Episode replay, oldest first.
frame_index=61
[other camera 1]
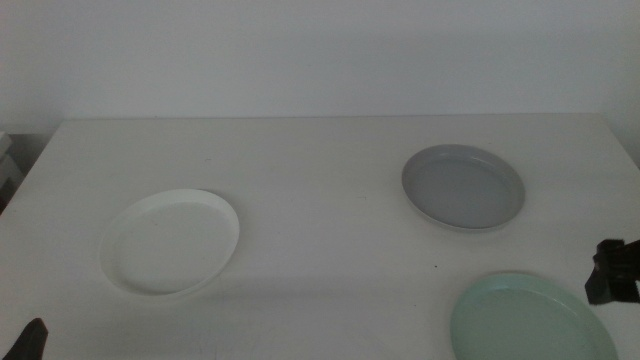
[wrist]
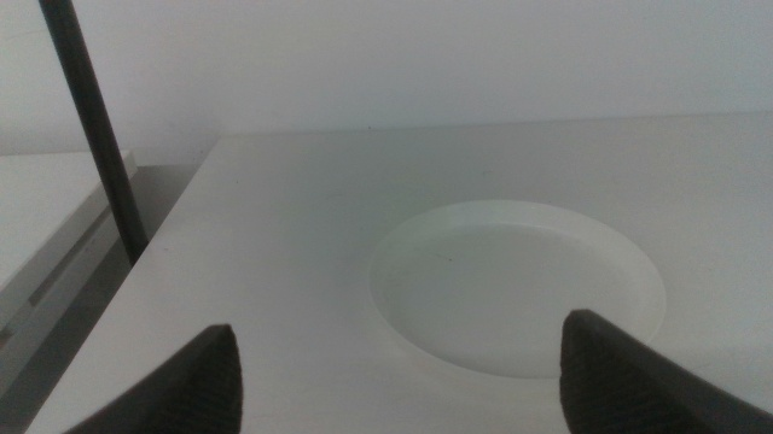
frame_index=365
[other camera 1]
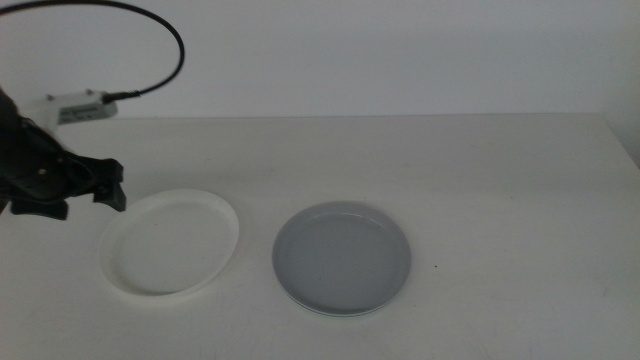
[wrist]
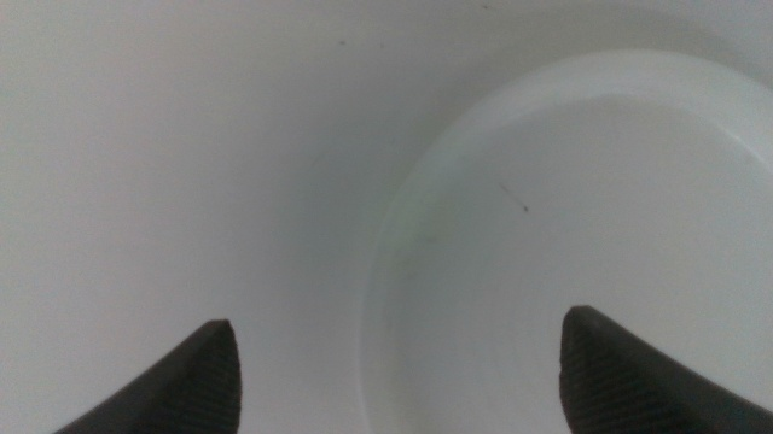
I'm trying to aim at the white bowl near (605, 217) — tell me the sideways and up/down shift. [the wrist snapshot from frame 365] Right by 2.9 inches; up by 0.1 inches
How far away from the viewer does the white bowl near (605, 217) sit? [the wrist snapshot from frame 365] About 7.7 inches
